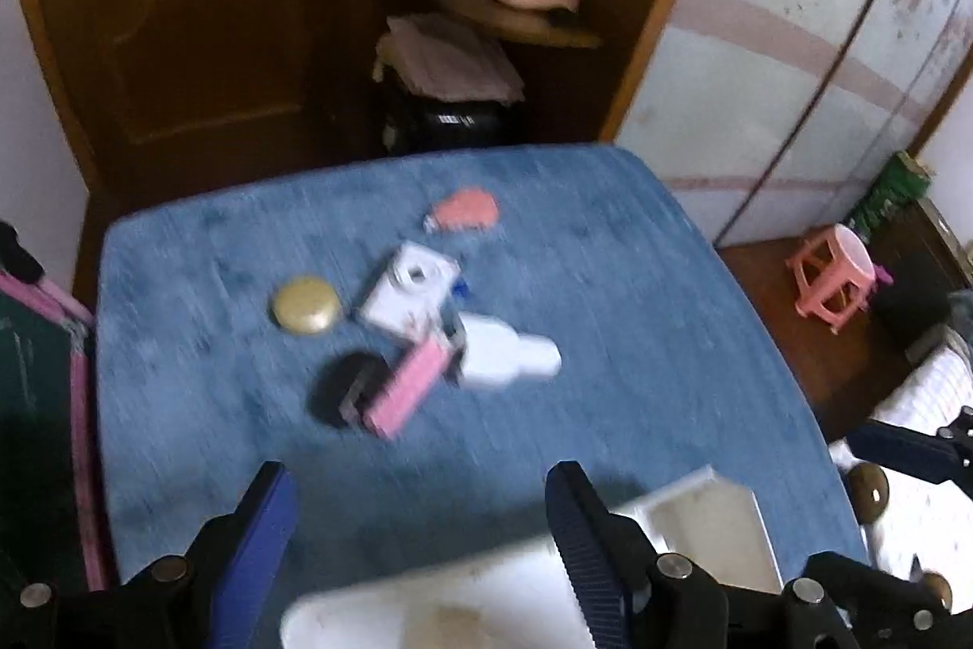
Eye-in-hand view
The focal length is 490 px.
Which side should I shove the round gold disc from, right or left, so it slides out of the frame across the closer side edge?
right

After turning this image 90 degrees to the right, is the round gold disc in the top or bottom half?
top

